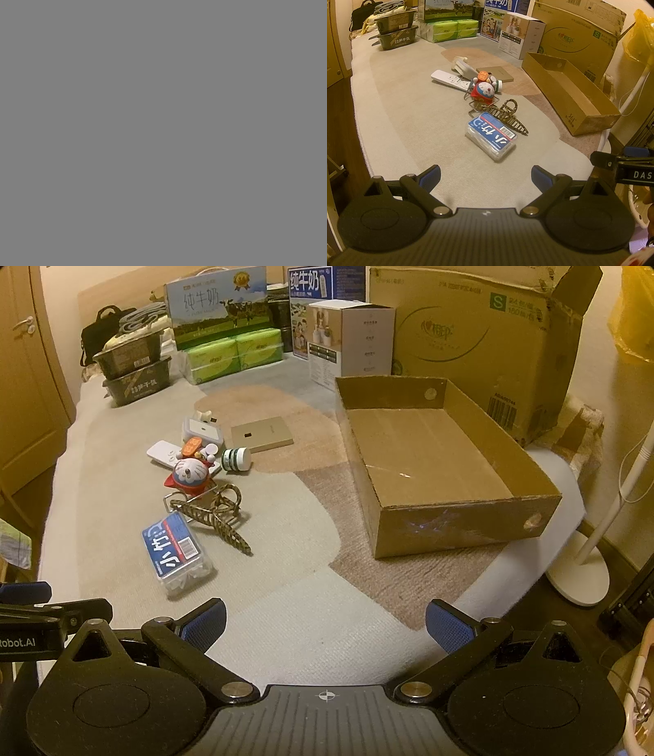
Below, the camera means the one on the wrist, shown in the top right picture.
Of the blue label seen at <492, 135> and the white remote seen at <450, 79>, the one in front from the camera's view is the blue label.
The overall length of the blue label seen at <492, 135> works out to 75 mm.
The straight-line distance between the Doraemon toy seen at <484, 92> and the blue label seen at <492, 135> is 96 mm.
